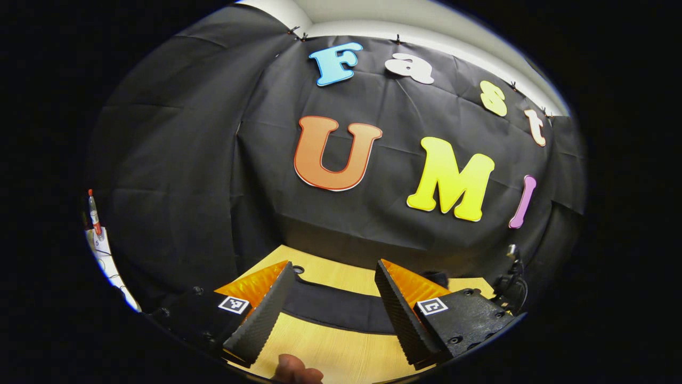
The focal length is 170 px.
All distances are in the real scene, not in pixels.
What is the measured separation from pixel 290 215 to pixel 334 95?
0.68m

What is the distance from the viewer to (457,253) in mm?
651

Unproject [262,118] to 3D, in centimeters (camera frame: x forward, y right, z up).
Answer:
(69.1, -37.4, 42.8)

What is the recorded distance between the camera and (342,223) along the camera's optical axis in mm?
718

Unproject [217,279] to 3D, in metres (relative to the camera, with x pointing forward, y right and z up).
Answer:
(0.715, -0.743, -0.580)

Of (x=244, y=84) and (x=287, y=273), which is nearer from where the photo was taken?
(x=287, y=273)

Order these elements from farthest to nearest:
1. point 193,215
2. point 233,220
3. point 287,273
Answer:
point 233,220, point 193,215, point 287,273

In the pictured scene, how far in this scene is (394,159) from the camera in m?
0.66

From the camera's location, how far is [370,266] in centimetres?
77.3

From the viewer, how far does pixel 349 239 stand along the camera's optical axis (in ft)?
2.37

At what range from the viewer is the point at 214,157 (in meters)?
0.63

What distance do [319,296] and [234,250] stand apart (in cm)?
62.2

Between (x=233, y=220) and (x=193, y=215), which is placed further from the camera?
(x=233, y=220)

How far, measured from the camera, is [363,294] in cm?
60.4

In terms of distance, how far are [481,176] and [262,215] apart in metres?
1.10

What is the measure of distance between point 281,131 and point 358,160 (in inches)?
15.37

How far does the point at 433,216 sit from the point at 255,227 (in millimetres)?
879

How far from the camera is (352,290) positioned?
626 millimetres

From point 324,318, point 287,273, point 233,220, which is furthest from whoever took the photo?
point 233,220

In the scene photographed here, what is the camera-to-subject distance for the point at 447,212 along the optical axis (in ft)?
2.07

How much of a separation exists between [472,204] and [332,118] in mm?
774

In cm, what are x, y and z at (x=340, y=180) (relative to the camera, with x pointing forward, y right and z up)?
(70.9, 0.2, 7.2)
